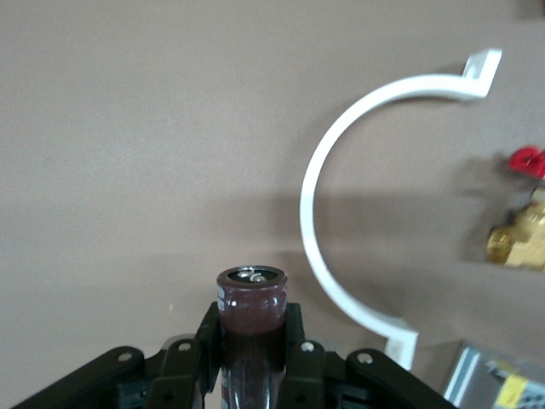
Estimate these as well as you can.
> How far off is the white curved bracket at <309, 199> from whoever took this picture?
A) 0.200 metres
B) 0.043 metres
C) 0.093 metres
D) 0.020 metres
A)
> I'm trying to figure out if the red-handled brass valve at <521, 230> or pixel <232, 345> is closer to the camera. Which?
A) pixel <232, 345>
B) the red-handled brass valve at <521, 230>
A)
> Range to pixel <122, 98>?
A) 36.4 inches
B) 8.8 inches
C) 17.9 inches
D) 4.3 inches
B)
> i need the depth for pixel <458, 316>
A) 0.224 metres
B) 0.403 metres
A)
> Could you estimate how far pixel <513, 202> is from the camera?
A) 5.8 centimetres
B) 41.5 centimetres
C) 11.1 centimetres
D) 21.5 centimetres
D)
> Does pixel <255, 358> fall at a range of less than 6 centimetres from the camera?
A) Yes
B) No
B)
